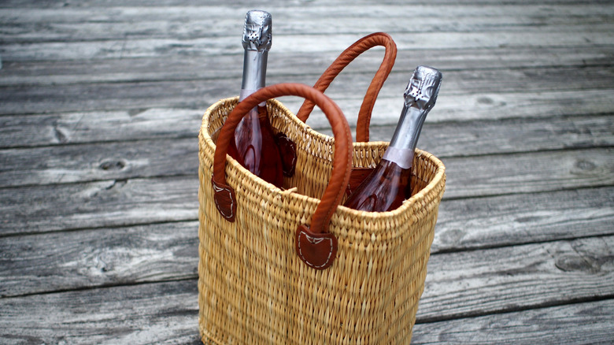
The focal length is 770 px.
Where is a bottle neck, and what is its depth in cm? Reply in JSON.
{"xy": [405, 137], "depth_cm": 88.4}
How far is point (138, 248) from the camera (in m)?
1.22
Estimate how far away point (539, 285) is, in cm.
120.6
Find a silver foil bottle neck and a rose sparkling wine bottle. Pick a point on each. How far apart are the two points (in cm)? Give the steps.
Silver foil bottle neck: pixel (423, 88), depth: about 84.1 cm
Rose sparkling wine bottle: pixel (257, 120), depth: about 103.6 cm
Gap in the image plane: about 19.5 cm
Depth gap = 103.6 - 84.1 = 19.5 cm
Straight-line distance = sqrt(gap in the image plane^2 + depth gap^2) = sqrt(19.5^2 + 19.5^2) = 27.6 cm
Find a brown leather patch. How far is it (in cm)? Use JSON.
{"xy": [316, 248], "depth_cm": 82.2}
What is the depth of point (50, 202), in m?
1.31
